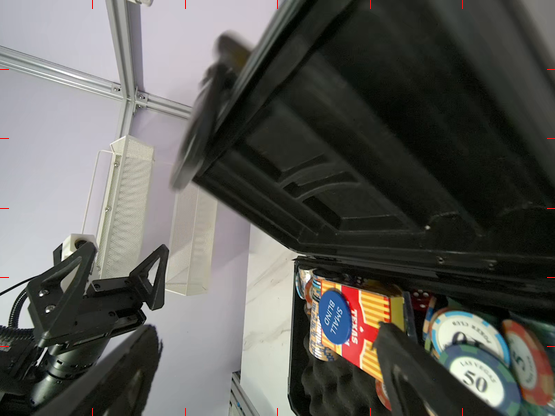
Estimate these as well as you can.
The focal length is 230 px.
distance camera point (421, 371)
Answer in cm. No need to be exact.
Roughly 7 cm.
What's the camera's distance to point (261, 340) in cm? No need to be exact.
Roughly 59 cm.
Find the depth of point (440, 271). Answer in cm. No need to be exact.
Roughly 19 cm.
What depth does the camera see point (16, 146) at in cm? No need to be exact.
Roughly 53 cm.
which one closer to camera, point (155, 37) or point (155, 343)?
Point (155, 343).
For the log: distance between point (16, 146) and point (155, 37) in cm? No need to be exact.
Roughly 42 cm.
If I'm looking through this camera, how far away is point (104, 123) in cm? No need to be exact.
Roughly 62 cm.
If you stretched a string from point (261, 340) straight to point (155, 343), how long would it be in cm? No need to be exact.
Roughly 55 cm.
